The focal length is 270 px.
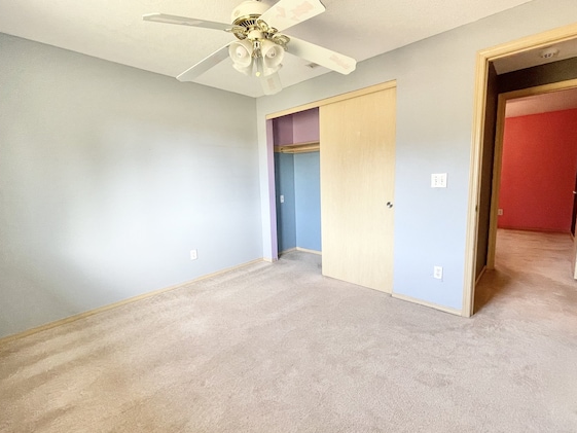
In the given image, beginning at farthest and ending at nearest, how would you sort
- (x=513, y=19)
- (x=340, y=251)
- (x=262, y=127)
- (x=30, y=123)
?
(x=262, y=127), (x=340, y=251), (x=30, y=123), (x=513, y=19)

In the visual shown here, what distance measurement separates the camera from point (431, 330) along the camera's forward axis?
6.83 feet

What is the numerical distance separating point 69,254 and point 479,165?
11.5 feet

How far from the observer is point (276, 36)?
1.50 meters

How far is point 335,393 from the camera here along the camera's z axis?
1.51 metres

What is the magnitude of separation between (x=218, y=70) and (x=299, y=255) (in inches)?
109

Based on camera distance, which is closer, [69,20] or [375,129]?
[69,20]

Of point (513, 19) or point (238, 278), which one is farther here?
point (238, 278)

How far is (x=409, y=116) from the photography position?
237 centimetres

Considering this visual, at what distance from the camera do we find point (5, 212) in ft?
6.98

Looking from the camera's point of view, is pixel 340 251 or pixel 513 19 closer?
pixel 513 19

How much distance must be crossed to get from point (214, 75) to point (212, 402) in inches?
115

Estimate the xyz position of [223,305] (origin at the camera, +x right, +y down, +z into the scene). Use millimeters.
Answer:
(-625, 870, 2652)

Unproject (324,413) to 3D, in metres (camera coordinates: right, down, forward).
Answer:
(0.19, 1.02, 1.39)

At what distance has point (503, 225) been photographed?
576 centimetres

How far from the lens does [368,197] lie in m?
2.85

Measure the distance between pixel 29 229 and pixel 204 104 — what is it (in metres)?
2.06

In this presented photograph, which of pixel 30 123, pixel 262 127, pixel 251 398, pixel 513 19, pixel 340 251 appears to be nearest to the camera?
pixel 251 398

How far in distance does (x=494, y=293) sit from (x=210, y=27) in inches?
130

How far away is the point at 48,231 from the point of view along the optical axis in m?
2.32

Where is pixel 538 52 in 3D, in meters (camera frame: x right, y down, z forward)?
(2.16, -1.42, 2.24)

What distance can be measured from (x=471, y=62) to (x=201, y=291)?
3274 mm

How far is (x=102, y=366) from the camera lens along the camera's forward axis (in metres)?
1.85
